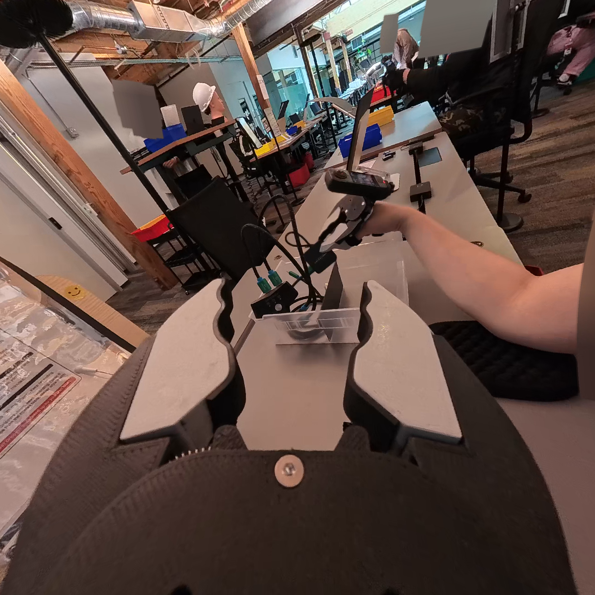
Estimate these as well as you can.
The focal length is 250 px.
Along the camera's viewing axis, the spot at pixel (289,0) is 4.55 meters out.
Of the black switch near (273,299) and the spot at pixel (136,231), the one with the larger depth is the spot at pixel (136,231).
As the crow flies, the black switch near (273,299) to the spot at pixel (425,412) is 0.44 meters.
